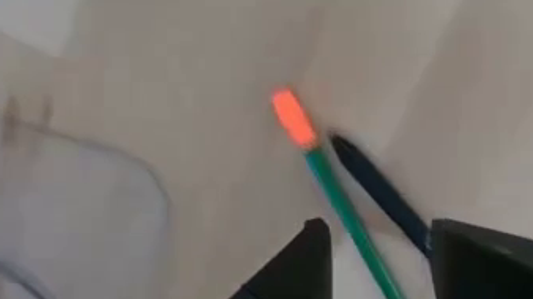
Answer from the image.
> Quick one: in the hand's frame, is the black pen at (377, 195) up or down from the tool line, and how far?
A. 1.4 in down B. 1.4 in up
A. 1.4 in down
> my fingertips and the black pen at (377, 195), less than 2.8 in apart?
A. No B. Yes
A. No
